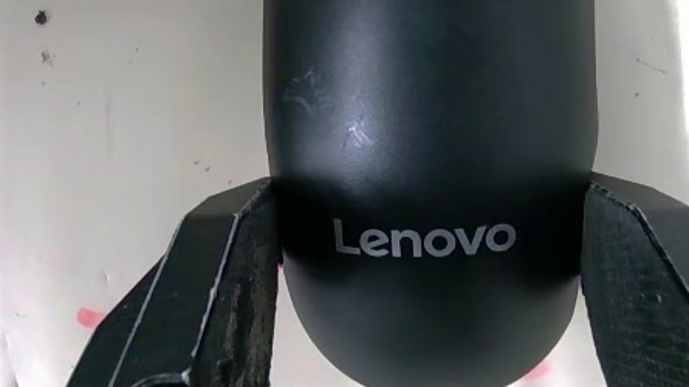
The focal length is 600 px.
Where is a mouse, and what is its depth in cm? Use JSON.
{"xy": [431, 99], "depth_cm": 8.4}
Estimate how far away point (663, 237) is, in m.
0.068
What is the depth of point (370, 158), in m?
0.085
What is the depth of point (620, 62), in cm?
11.7
